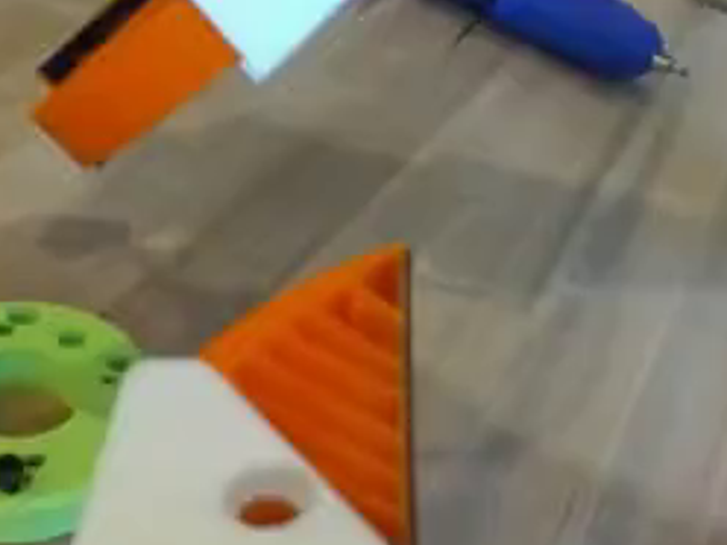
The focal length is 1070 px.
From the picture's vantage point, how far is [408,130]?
1.818 ft

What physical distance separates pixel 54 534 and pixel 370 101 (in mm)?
316

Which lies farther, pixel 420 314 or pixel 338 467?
pixel 420 314

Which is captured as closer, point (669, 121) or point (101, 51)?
point (101, 51)

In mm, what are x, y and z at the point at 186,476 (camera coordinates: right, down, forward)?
(-18, 21, 113)

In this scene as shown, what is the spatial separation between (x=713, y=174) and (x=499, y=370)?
23.6cm

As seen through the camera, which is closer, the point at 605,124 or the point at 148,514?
the point at 148,514

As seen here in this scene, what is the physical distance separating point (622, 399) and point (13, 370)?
0.753ft

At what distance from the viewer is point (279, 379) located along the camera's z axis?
0.130 meters

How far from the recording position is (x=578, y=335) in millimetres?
450

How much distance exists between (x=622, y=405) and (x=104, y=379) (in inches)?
7.91

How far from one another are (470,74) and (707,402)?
264 millimetres

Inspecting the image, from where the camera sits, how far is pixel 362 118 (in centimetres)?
55.5

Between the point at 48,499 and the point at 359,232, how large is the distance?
7.99 inches

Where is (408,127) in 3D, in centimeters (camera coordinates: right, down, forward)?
(2.4, -7.6, 55.7)

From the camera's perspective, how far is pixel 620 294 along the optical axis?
18.93 inches

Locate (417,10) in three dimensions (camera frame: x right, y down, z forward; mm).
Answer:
(35, -168, 675)

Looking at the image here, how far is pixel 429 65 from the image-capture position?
0.617 meters

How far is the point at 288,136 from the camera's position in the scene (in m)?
0.524

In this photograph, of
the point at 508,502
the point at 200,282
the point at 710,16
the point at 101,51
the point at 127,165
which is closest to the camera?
the point at 101,51

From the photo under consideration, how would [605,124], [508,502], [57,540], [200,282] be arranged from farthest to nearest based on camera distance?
[605,124]
[200,282]
[508,502]
[57,540]

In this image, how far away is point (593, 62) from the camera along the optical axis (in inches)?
25.28

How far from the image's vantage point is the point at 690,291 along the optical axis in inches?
19.40
